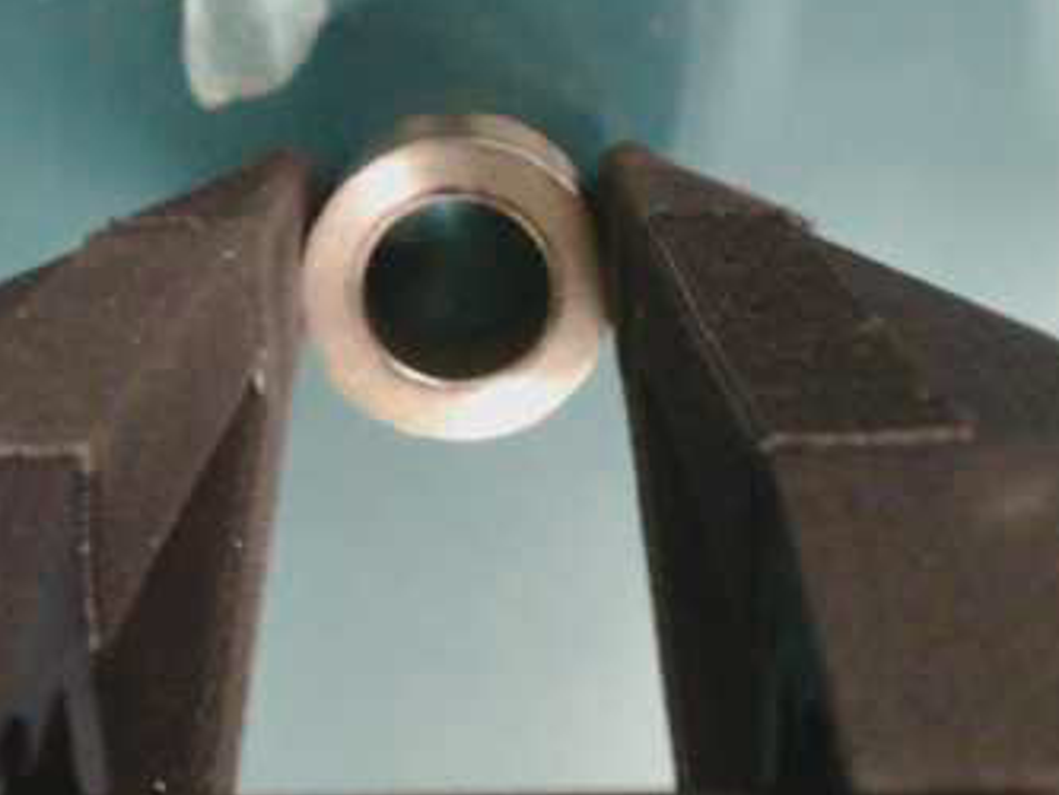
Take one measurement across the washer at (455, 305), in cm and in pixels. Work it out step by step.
Actual size ≈ 2.8 cm
Edges: (431, 119), (473, 441)
Apparent size = √((473 - 431)² + (441 - 119)²) = 325 px
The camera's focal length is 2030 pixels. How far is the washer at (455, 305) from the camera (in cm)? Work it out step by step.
Depth = focal length · actual size / apparent size = 2030 · 2.8 / 325 = 17.5 cm
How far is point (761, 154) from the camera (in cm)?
18.8
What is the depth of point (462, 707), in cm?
19.9
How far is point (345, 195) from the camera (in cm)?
17.1
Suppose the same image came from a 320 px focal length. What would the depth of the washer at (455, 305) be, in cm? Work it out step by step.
Depth = focal length · actual size / apparent size = 320 · 2.8 / 325 = 2.8 cm
